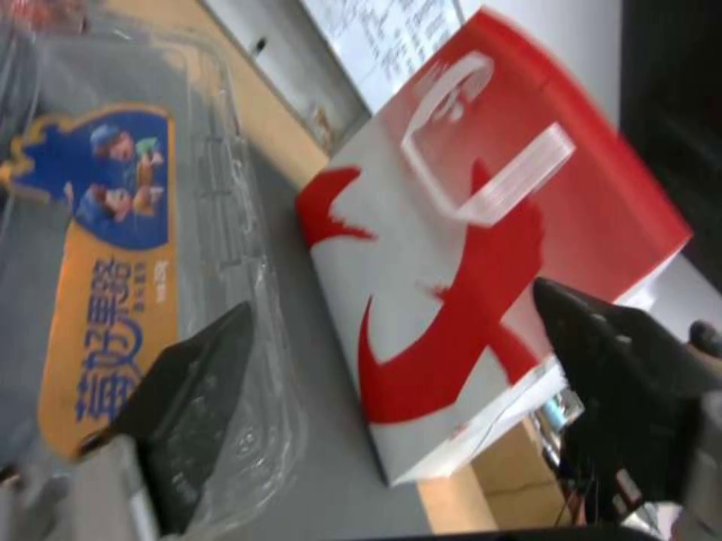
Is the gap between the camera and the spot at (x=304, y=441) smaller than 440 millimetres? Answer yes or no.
yes

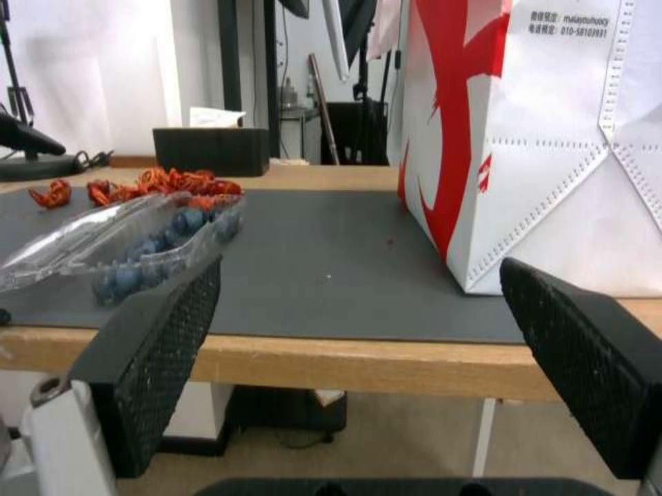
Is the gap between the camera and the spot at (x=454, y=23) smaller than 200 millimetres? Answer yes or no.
no

